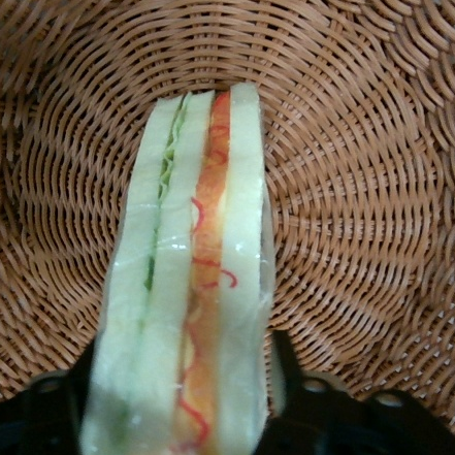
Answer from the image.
How far is it from the fingertips to the sandwich located at (192,273)? Tell me briefly.

roughly 5.0 cm

